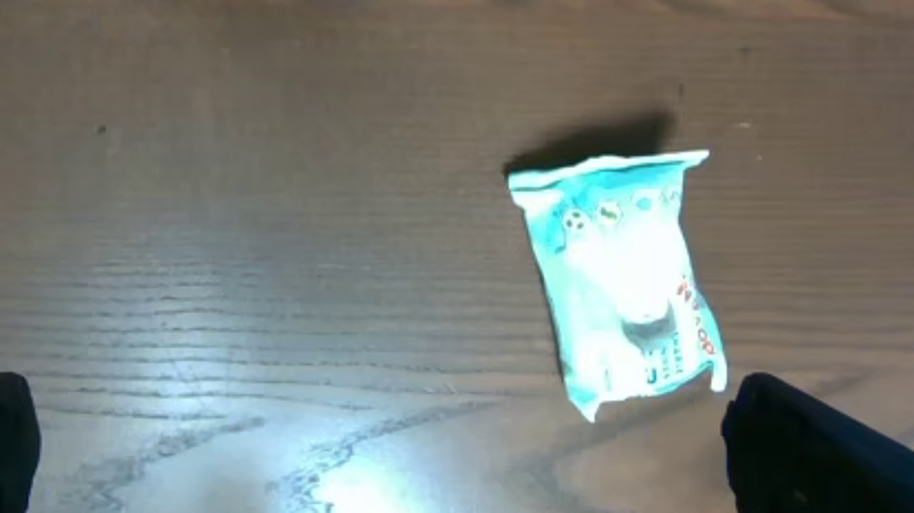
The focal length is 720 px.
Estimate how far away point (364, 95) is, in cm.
31.5
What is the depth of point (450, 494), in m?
0.332
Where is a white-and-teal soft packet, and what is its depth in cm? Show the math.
Location: (637, 326)
Endpoints: (605, 158), (650, 396)
Size in pixels = sqrt((650 - 605)^2 + (396 - 158)^2) = 242 px
Physical size ≈ 10.9 cm
Distance from the camera = focal length * physical size / size in pixels = 720 * 10.9 / 242 = 32.4 cm
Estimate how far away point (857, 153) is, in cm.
35.6
